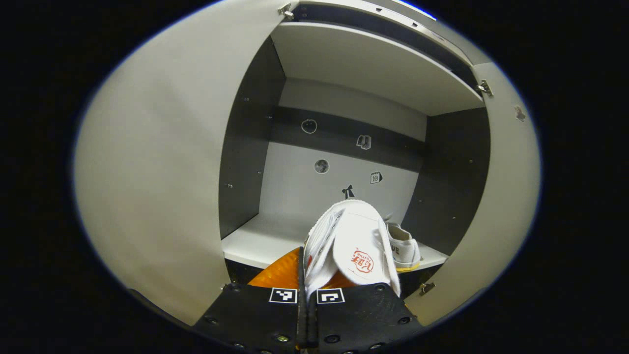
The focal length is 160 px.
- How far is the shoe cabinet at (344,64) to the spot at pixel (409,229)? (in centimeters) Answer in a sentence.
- The 3D distance between the shoe cabinet at (344,64) and the spot at pixel (409,229) comes to 57.8 centimetres.
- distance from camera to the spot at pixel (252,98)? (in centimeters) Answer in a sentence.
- The picture puts the spot at pixel (252,98) at a depth of 20.4 centimetres.
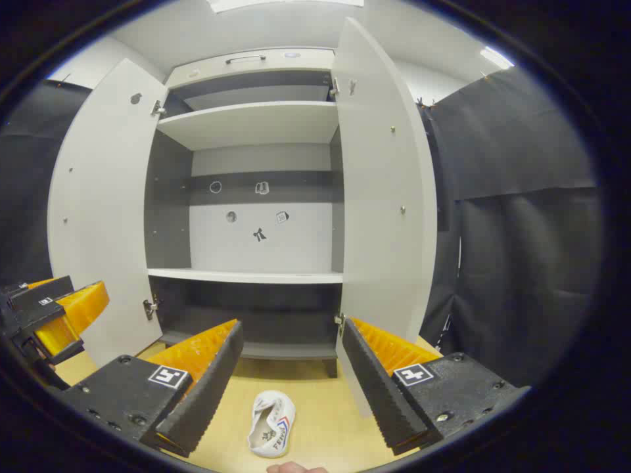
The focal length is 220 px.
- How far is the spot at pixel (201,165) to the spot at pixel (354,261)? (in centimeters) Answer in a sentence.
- The 3D distance between the spot at pixel (201,165) and the spot at pixel (354,261) comes to 64.2 centimetres.
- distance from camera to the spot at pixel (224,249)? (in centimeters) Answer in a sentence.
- The picture puts the spot at pixel (224,249) at a depth of 65.9 centimetres.
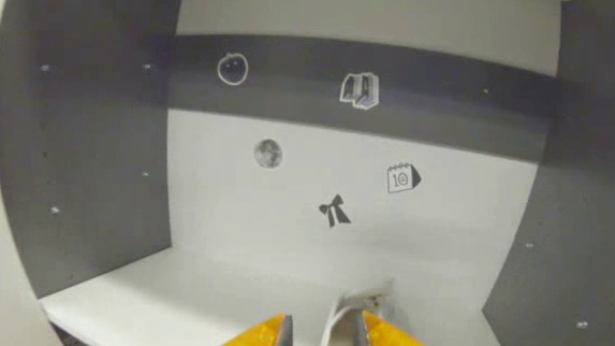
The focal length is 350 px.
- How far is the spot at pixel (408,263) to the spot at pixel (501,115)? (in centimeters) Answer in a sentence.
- The 3D distance between the spot at pixel (408,263) and the spot at pixel (501,115) comes to 24.1 centimetres.
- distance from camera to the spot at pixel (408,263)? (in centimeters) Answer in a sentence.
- The picture puts the spot at pixel (408,263) at a depth of 42.0 centimetres.
